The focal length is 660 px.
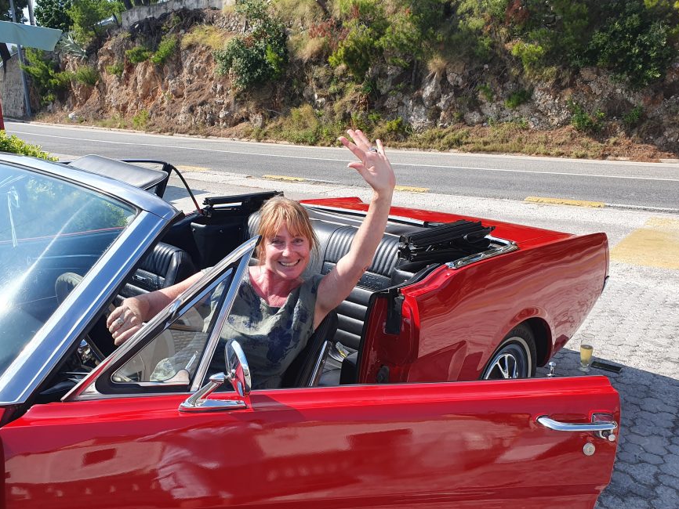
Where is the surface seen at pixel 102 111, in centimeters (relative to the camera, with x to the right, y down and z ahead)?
(-1305, -787, 3604)

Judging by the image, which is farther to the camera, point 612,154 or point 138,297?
point 612,154

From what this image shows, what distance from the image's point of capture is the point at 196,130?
29485 mm

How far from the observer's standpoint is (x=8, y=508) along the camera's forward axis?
61.9 inches

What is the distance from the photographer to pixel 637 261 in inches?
301

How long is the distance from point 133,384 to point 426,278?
5.28 feet

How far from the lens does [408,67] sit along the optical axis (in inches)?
954

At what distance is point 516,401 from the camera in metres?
2.02

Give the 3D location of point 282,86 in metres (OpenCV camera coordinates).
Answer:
(-2.39, -7.07, 27.69)

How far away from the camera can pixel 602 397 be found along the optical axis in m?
2.12

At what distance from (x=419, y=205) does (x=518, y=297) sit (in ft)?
26.6

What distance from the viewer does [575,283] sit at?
3.97m

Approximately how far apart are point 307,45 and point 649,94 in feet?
44.2

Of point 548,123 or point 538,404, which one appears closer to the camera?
point 538,404

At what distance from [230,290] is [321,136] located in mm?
22438

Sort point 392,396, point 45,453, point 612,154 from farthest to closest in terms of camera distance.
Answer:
point 612,154
point 392,396
point 45,453

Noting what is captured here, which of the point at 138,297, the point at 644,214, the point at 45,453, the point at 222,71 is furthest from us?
the point at 222,71

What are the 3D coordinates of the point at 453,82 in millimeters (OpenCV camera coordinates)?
(3983, -6016, 23170)

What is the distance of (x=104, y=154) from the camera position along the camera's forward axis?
20.4 m

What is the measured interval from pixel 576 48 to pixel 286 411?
21133mm

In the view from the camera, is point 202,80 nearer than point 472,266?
No

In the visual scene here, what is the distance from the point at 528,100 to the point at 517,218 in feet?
40.9

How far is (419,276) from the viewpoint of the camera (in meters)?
3.16
